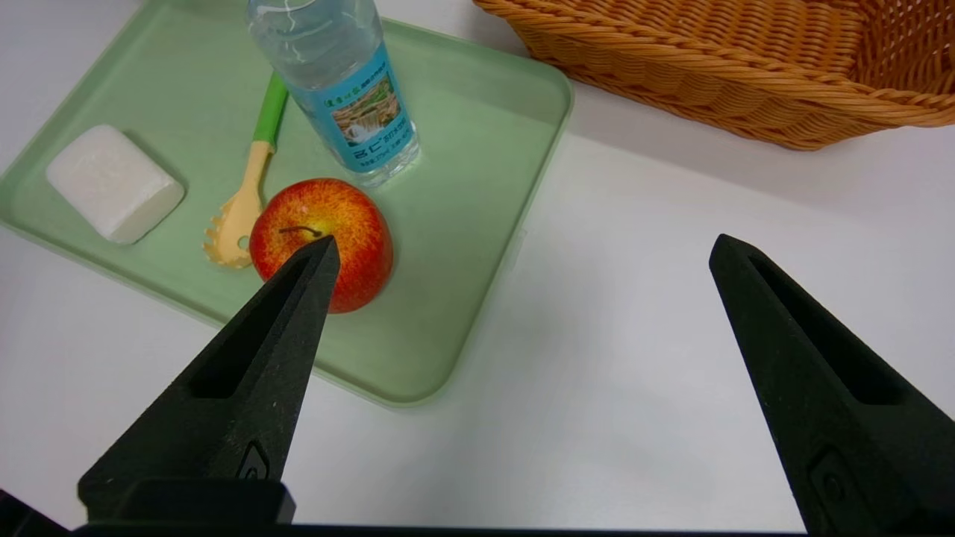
- Tell me how far into the scene the white soap bar sits, measured from the camera.
Options: 16.5 cm | 33.4 cm
- 33.4 cm
- How much jaw opening does the white soap bar require?
Options: 5.9 cm | 9.6 cm
- 5.9 cm
- What is the maximum extent of the white soap bar?
Options: 8.6 cm | 16.4 cm
- 8.6 cm
